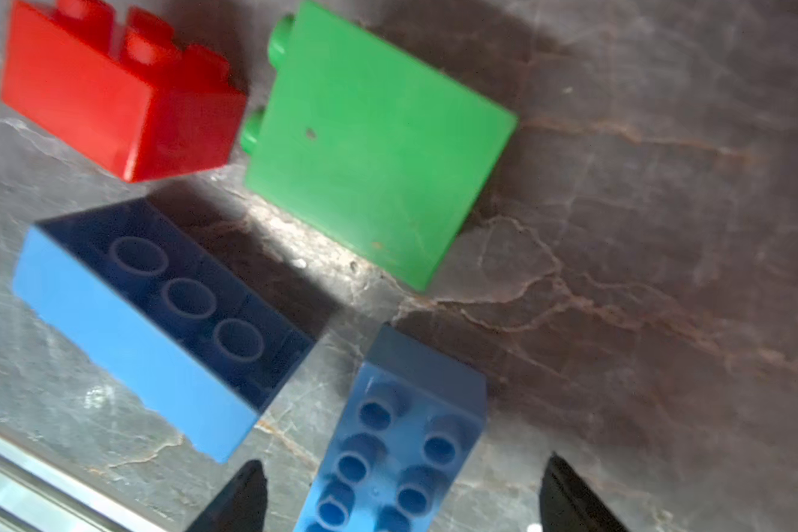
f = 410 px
* **camera-to-blue brick at x=163, y=287 distance:** 3.9 inches
* **the blue brick at x=163, y=287 length:** 2.5 inches
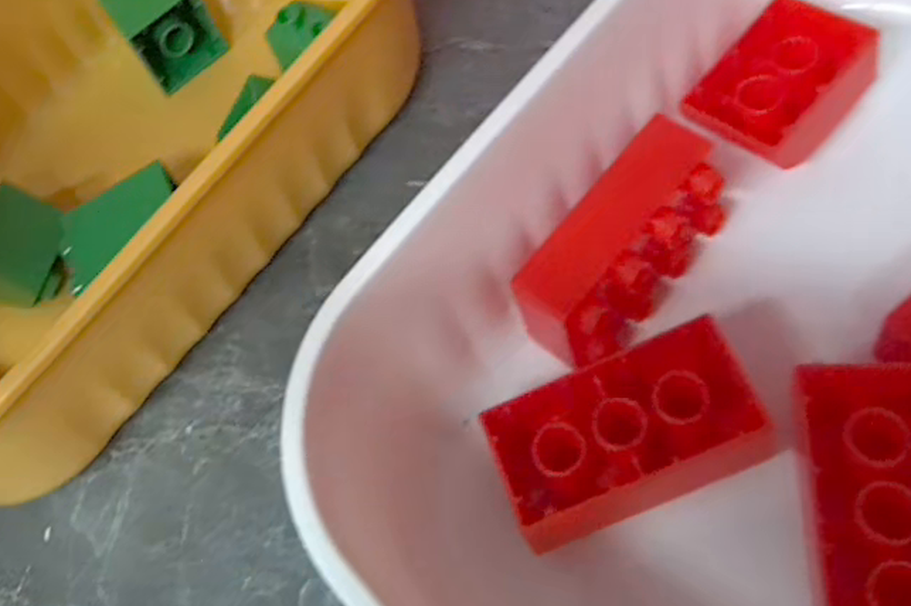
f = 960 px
* **camera-to-small red plastic brick at x=645, y=425 distance:** 9.2 inches
* **the small red plastic brick at x=645, y=425 length:** 2.5 inches
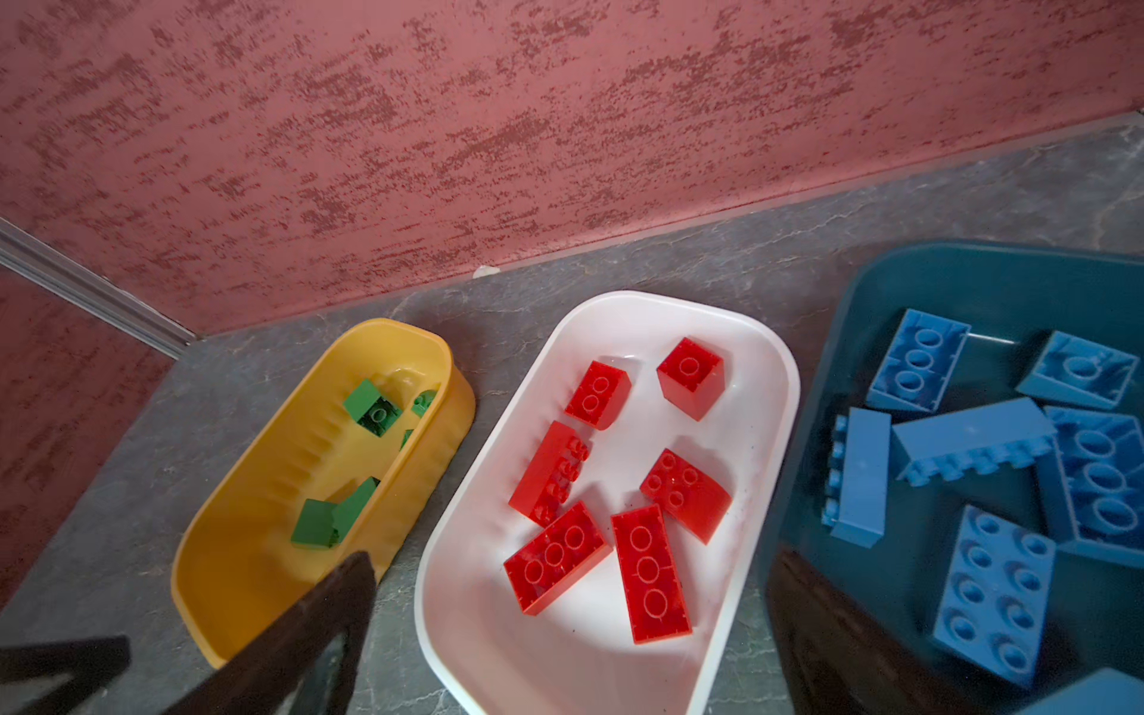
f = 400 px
* **camera-to-small red plastic brick at x=569, y=547 distance:** 9.9 inches
